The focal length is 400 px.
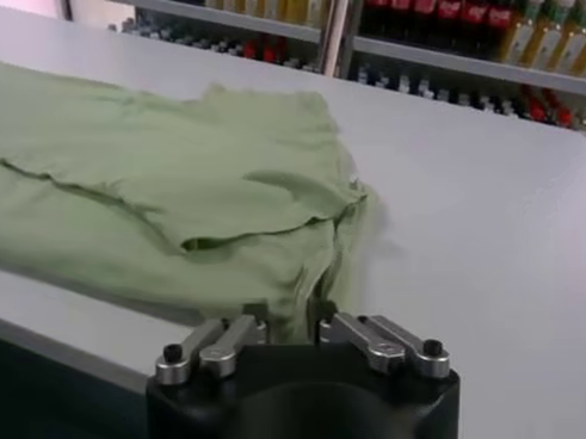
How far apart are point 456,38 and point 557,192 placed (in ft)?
3.097

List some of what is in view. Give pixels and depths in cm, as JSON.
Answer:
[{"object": "cloth", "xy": [133, 179], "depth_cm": 34.8}]

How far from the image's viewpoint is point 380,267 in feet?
1.040

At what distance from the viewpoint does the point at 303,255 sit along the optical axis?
29.7 centimetres

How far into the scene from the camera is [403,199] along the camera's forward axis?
0.402 m

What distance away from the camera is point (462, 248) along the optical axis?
0.352 meters

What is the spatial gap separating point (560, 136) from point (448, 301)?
444 mm

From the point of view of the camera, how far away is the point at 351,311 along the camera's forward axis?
0.278 meters

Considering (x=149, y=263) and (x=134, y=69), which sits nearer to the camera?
(x=149, y=263)

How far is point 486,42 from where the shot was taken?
3.961 ft

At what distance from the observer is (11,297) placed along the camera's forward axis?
251 millimetres

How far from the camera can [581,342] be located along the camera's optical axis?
0.933ft

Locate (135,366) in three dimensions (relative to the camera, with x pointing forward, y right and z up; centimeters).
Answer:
(22.7, -9.2, -8.6)

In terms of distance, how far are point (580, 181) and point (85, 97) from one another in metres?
0.608

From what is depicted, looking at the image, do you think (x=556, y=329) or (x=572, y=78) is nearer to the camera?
(x=556, y=329)

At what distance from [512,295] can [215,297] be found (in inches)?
9.04

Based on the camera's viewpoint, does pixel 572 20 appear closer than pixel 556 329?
No

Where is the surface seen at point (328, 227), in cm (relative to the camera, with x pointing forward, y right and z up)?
(32.7, 2.9, -0.6)
